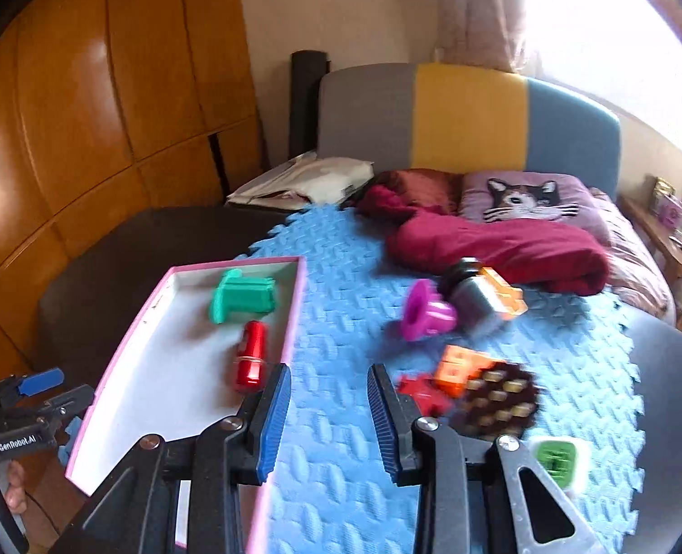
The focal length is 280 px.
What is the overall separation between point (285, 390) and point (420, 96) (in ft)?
3.154

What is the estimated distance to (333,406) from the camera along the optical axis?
204mm

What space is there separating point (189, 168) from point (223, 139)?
0.791 feet

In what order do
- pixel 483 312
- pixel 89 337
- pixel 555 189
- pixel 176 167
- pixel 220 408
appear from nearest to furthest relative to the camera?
1. pixel 220 408
2. pixel 483 312
3. pixel 89 337
4. pixel 555 189
5. pixel 176 167

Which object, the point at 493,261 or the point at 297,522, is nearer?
the point at 297,522

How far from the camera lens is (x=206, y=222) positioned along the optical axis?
555mm

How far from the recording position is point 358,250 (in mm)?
377

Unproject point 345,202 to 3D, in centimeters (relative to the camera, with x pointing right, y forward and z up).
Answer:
(1.3, 69.8, 19.3)

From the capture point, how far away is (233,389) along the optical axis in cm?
21.5

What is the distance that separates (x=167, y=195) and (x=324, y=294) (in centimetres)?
100.6

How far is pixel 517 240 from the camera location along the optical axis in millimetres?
304

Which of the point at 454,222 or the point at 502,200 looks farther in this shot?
the point at 502,200

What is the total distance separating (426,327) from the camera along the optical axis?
22.4 centimetres

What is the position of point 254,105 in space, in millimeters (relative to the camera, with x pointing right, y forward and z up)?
(-447, 1240, 931)

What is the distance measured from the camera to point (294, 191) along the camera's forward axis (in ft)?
1.987

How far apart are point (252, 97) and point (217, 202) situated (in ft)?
2.036

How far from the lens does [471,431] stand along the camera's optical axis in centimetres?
16.5

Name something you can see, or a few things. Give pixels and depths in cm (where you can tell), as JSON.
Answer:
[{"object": "blue foam mat", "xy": [344, 343], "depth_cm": 25.5}, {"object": "white bag", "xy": [308, 182], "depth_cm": 64.2}, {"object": "brown studded disc", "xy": [498, 402], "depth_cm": 15.2}, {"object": "green-white toy", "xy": [557, 456]}, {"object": "pink-rimmed white box", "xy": [122, 356], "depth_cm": 21.7}, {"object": "green spool", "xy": [240, 295], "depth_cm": 27.2}]
